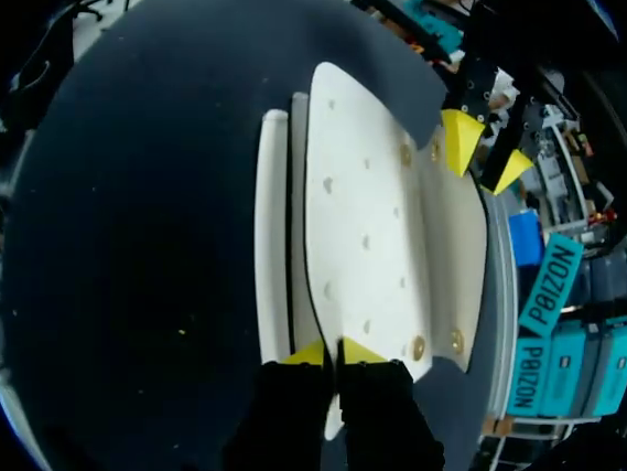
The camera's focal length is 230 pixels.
Q1. Quick one: the point at (x=285, y=233) nearer the lens than the point at (x=417, y=202)? True or false?
A1. True.

Q2. dist the point at (x=418, y=310) to the point at (x=220, y=166)? I need it in m.
A2. That's roughly 0.165 metres.

Q3. What is the distance between the camera and the point at (x=236, y=413)? I need it in m.
A3. 0.103 metres or so.

Q4. What's the range from the camera to the point at (x=428, y=227)? I need it in m.
A4. It's about 0.173 metres away.

Q5. How much greater is the camera distance to the point at (x=418, y=310) than to the point at (x=244, y=345)? I need it in m.
A5. The point at (x=418, y=310) sits 0.033 metres further back.

Q6. What depth does the camera see the point at (x=220, y=166) at? I need it in m.
A6. I'd say 0.132 metres.

Q7. Judging from the image, how far is the point at (x=236, y=413) from the point at (x=285, y=233)? I need it in m.
A7. Close to 0.116 metres.

